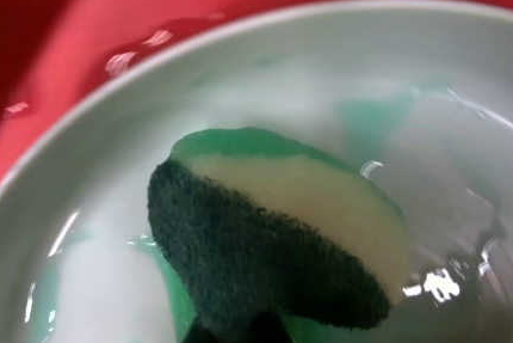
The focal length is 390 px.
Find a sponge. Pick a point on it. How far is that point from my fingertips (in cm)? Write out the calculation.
Where the fingertips would meet: at (234, 320), depth ≈ 9.5 cm
Sponge: at (280, 234), depth ≈ 7.9 cm
Forward = object depth − fingertip depth = 7.9 − 9.5 = -1.6 cm
Right of the fingertips ≈ 1.0 cm
Down from the fingertips ≈ -2.3 cm
Total distance = √(forward² + right² + down²) = √((-1.6)² + 1.0² + (-2.3)²) = 3.0 cm
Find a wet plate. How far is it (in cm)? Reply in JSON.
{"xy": [456, 95], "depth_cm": 8.7}
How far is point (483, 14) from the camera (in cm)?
8.0
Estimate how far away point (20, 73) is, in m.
0.085
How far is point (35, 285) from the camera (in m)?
0.100
